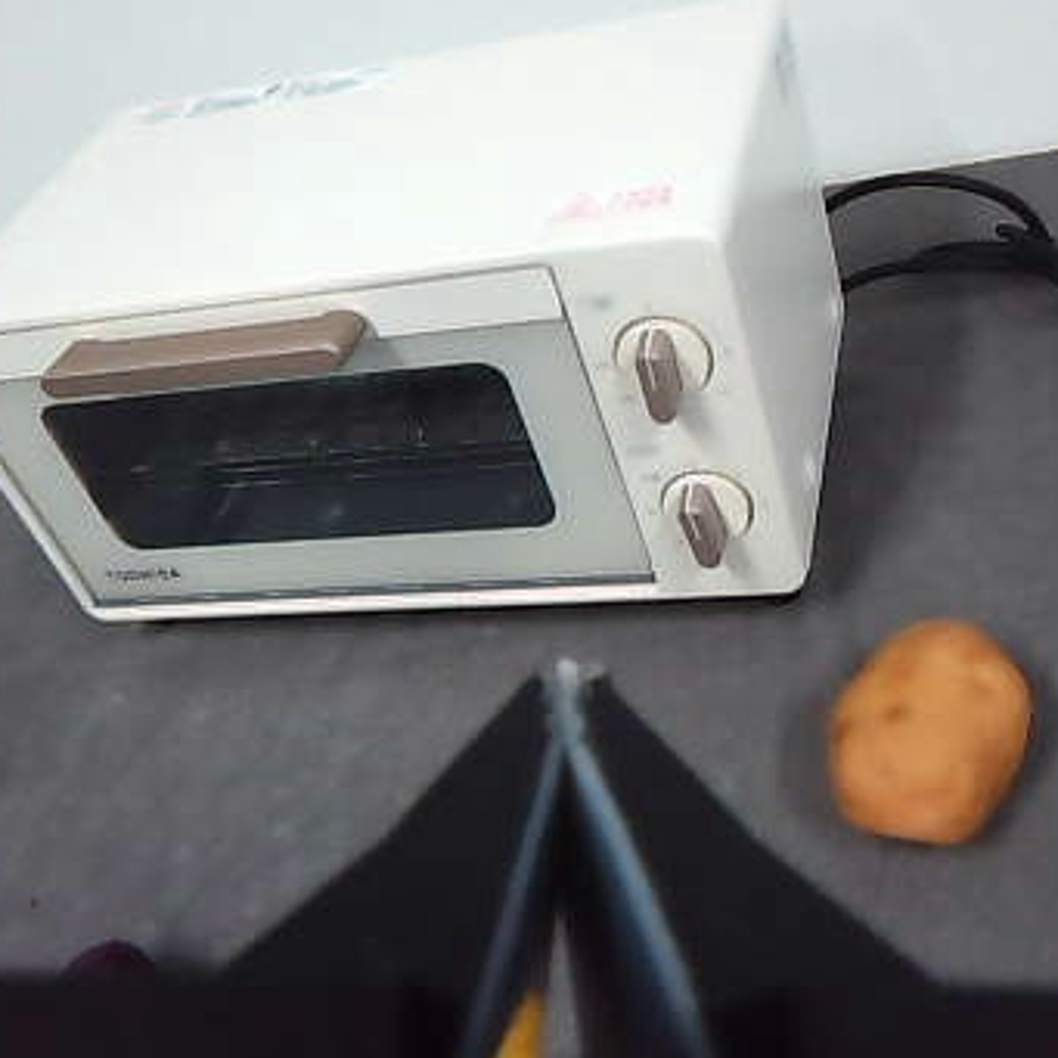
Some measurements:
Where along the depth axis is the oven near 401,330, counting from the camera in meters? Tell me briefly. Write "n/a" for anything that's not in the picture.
About 0.534 meters from the camera.
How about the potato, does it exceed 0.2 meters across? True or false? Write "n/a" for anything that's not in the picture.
false
